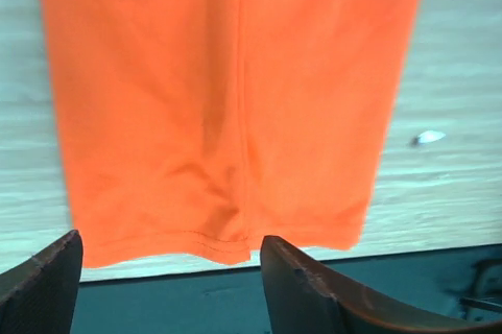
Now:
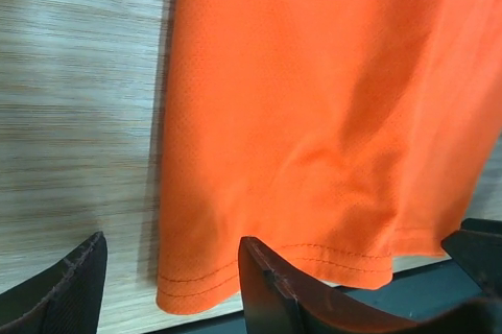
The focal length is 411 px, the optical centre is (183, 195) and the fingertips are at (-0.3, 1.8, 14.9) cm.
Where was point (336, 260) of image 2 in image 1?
[206, 242]
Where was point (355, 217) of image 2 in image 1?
[215, 212]
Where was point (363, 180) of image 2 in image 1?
[218, 185]
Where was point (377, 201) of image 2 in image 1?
[229, 201]
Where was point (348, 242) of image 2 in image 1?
[211, 230]
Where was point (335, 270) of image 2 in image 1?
[206, 250]
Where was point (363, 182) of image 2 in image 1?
[219, 187]
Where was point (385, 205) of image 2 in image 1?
[233, 204]
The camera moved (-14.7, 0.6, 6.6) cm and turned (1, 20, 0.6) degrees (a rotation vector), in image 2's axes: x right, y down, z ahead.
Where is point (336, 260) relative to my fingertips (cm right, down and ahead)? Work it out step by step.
Same point in image 1: (206, 242)
Lens distortion: small
Without the rotation = (206, 242) rotated by (-1, -20, -0.6) degrees = (59, 252)
Shift in x = 59 - 336 = -277 px
Pixels from centre = 59 - 183 = -124 px
Depth = (focal length * move right - pixels from centre * move ahead) / shift = (411 * (-14.7) - (-124) * 6.6) / (-277) = (-6041.7 - (-818.4)) / (-277) = -5223.3 / (-277) = 18.9 cm
Right of the camera = (x - centre x) * depth / focal length = (336 - 183) * 18.9 / 411 = 7.0 cm
Down from the camera = (y - centre y) * depth / focal length = (260 - 195) * 18.9 / 411 = 3.0 cm
From the fingertips = (right, down, depth) - fingertips = (7.0, 3.0, 18.9) - (-0.3, 1.8, 14.9) = (7.3, 1.2, 4.0) cm
Between the fingers? no
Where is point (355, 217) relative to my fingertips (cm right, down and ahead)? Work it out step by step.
Same point in image 1: (215, 212)
Lens distortion: small
Without the rotation = (215, 212) rotated by (-1, -20, -0.6) degrees = (69, 220)
Shift in x = 69 - 355 = -286 px
Pixels from centre = 69 - 183 = -114 px
Depth = (focal length * move right - pixels from centre * move ahead) / shift = (411 * (-14.7) - (-114) * 6.6) / (-286) = (-6041.7 - (-752.4)) / (-286) = -5289.3 / (-286) = 18.5 cm
Right of the camera = (x - centre x) * depth / focal length = (355 - 183) * 18.5 / 411 = 7.7 cm
Down from the camera = (y - centre y) * depth / focal length = (217 - 195) * 18.5 / 411 = 1.0 cm
From the fingertips = (right, down, depth) - fingertips = (7.7, 1.0, 18.5) - (-0.3, 1.8, 14.9) = (8.0, -0.8, 3.6) cm
Between the fingers? no
